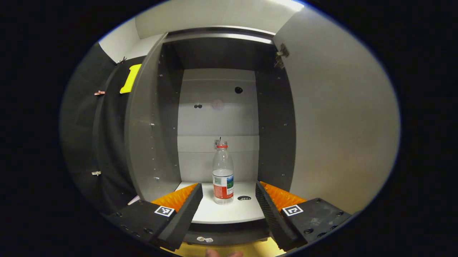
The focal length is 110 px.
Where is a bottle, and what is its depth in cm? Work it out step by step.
Location: (223, 165)
Endpoints: (212, 173), (233, 172)
Size in pixels = √((233 - 212)² + (173 - 172)²) = 21 px
Actual size ≈ 5.8 cm
Distance from the camera = focal length · actual size / size in pixels = 110 · 5.8 / 21 = 30.4 cm
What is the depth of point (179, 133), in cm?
46.5
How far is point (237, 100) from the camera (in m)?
0.508
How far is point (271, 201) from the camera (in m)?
0.089
